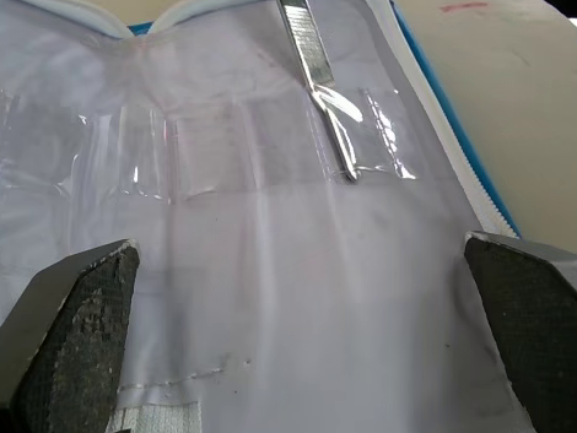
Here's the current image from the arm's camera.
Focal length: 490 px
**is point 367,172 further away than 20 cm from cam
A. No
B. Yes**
A

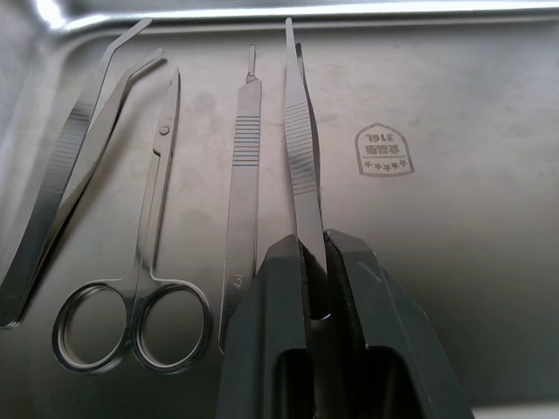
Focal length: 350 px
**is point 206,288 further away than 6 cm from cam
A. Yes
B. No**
A

